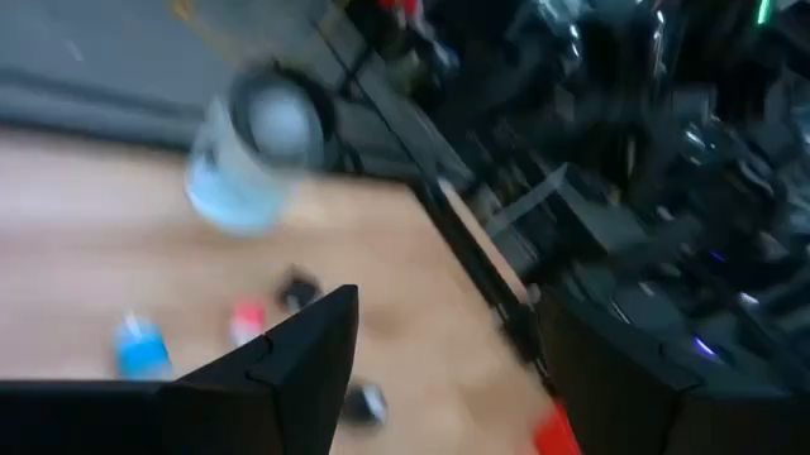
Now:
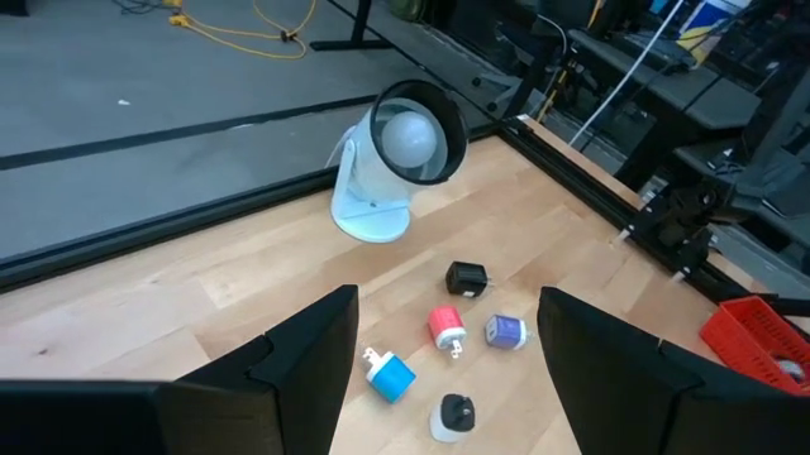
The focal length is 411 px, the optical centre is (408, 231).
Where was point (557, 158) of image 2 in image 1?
[461, 231]
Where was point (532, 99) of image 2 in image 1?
[478, 190]
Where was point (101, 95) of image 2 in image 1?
[51, 32]
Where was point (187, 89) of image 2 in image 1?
[151, 63]
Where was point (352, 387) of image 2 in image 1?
[91, 354]
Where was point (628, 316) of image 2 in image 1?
[464, 392]
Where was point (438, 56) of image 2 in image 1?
[411, 128]
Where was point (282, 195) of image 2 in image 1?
[137, 144]
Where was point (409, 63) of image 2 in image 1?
[382, 124]
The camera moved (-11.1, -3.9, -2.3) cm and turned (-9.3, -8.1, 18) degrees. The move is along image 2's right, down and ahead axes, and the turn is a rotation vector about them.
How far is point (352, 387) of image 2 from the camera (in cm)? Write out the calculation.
Same point in image 1: (91, 354)
Lens distortion: small
Corrected for the turn = (91, 354) rotated by (9.3, 8.1, -18) degrees = (222, 349)
Parallax in x = 222 − 352 = -130 px
Pixels from centre = 222 − 408 = -186 px
Depth = (focal length × move right − pixels from centre × move ahead) ÷ parallax = (411 × (-11.1) − (-186) × (-2.3)) ÷ (-130) = (-4562.1 − 427.8) ÷ (-130) = -4989.9 ÷ (-130) = 38.4 cm
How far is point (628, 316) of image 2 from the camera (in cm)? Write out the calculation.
Same point in image 1: (464, 392)
Lens distortion: small
Corrected for the turn = (464, 392) rotated by (9.3, 8.1, -18) degrees = (557, 291)
Parallax in x = 557 − 628 = -71 px
Pixels from centre = 557 − 408 = 149 px
Depth = (focal length × move right − pixels from centre × move ahead) ÷ parallax = (411 × (-11.1) − 149 × (-2.3)) ÷ (-71) = (-4562.1 − (-342.7)) ÷ (-71) = -4219.4 ÷ (-71) = 59.4 cm
